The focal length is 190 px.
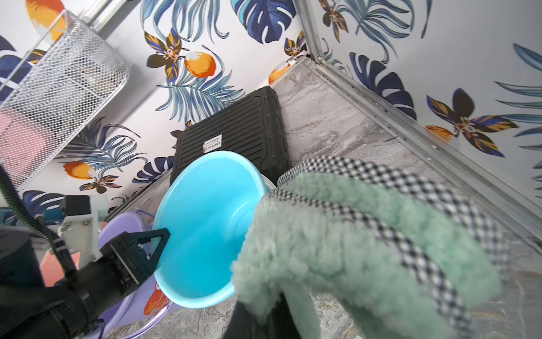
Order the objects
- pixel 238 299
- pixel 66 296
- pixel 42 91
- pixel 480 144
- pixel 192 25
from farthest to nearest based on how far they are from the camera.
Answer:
1. pixel 192 25
2. pixel 42 91
3. pixel 480 144
4. pixel 66 296
5. pixel 238 299

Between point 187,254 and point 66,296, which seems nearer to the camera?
point 66,296

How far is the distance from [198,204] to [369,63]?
0.470 m

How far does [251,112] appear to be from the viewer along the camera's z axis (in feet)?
1.732

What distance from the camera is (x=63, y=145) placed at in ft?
1.442

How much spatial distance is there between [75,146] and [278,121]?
2.037 feet

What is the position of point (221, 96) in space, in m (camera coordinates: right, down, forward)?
(-0.144, -0.223, 0.640)

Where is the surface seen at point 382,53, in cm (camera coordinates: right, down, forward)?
(23.8, -21.3, 38.1)

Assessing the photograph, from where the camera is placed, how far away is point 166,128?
646 mm

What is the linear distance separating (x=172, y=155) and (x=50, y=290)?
554mm

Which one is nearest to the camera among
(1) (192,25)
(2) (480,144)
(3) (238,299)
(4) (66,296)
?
(3) (238,299)

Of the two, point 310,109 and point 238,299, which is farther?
point 310,109

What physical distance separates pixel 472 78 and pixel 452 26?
7.1 cm

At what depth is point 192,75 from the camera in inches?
22.16

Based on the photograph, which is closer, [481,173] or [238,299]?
[238,299]

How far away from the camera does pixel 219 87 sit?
61.9 centimetres

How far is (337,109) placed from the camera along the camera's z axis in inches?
19.39

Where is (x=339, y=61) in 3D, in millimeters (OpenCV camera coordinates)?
(215, -280, 539)

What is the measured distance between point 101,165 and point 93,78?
0.367m

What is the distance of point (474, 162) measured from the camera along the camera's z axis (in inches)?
12.57

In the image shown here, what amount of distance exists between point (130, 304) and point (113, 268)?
0.137m

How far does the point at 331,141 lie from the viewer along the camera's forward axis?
45.7cm

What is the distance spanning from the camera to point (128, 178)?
72.0 cm
